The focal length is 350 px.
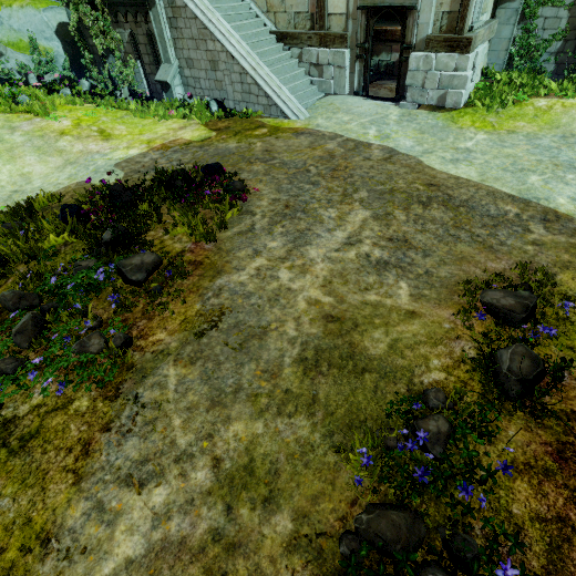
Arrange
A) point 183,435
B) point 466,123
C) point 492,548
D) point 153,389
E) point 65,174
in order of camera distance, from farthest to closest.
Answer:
point 466,123 > point 65,174 > point 153,389 > point 183,435 > point 492,548

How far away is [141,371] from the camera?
4.20m

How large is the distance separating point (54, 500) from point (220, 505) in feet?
4.81

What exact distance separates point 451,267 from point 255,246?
3.12 meters

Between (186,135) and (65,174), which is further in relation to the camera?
(186,135)

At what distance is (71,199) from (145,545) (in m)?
6.99

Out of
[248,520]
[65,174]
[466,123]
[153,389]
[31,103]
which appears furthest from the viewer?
[31,103]

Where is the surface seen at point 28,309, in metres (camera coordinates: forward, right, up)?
(5.06, -3.53, -0.28)

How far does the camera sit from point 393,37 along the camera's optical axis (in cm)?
1156

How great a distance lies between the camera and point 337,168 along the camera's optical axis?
7.84 metres

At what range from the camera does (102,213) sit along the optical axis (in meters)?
6.86

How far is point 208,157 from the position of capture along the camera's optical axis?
347 inches

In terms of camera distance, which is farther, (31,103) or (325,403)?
(31,103)

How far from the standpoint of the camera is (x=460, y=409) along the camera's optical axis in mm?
3470

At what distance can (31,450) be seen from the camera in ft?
11.9

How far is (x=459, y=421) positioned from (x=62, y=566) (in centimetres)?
346

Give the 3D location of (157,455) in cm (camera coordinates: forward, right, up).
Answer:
(347, -121, -157)

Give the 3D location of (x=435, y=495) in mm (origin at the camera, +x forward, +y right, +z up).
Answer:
(2959, 1238, -1721)

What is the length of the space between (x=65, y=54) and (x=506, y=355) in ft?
66.6

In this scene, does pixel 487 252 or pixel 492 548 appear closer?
pixel 492 548

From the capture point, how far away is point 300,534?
2902 mm

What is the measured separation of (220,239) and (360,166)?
3823mm

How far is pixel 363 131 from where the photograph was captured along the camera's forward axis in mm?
9518
